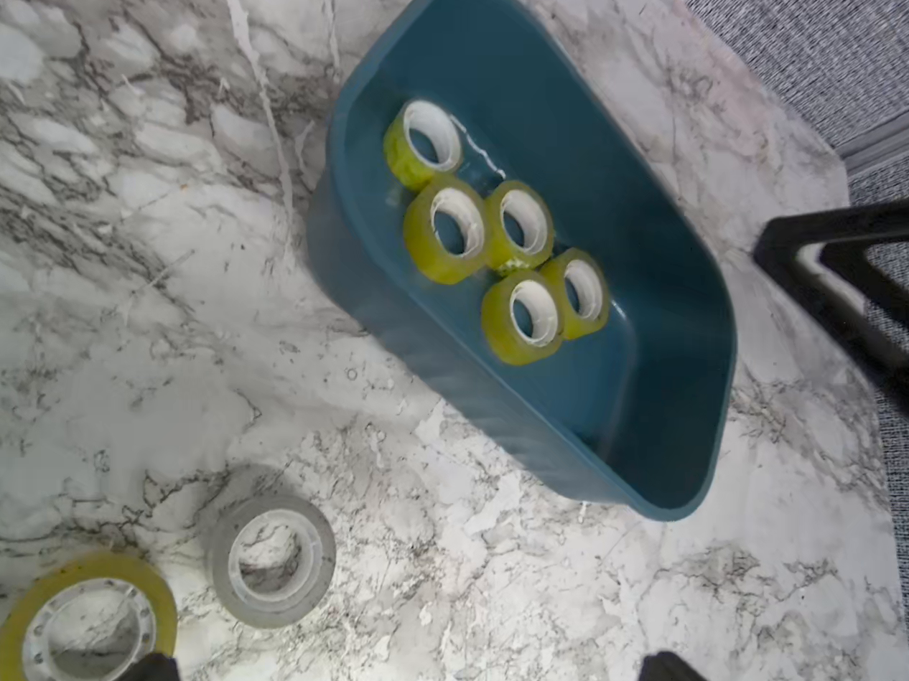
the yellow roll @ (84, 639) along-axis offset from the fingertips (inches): 1.9
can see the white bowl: No
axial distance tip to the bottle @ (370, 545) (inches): Not in view
